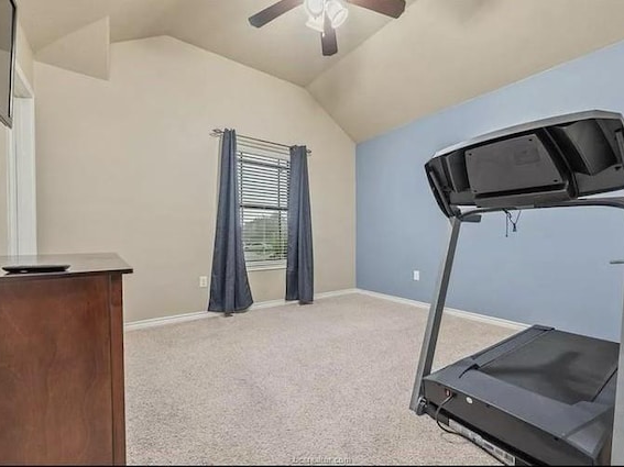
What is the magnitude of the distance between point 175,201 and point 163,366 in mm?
1696

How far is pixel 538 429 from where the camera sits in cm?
103

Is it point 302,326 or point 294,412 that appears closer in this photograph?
point 294,412

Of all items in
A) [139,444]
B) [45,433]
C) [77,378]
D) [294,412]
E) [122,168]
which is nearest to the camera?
[45,433]

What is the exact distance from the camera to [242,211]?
3.80 meters

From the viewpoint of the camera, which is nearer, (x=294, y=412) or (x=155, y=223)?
(x=294, y=412)

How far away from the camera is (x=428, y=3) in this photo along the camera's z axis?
2.77 metres

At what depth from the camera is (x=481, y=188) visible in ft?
3.96

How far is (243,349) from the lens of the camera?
2477 millimetres

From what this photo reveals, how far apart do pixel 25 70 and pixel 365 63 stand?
300 cm

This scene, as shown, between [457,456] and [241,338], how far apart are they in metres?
2.29

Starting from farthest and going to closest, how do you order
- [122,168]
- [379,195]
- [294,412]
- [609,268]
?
[379,195] > [122,168] > [609,268] > [294,412]

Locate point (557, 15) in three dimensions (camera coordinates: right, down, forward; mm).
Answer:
(1855, -1645, 2397)

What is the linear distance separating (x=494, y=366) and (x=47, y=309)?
1927 mm

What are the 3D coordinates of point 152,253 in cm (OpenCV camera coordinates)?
(-153, 19, 318)

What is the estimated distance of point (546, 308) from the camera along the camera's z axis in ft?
8.99

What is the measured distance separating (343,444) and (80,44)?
129 inches

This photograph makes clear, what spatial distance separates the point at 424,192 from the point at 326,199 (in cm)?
133

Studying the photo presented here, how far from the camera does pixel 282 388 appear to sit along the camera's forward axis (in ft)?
5.96

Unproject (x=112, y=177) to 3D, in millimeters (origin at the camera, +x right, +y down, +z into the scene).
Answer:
(-1796, -507, 3003)

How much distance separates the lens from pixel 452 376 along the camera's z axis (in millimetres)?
1526

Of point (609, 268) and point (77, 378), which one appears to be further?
point (609, 268)

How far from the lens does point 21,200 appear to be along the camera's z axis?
2541mm
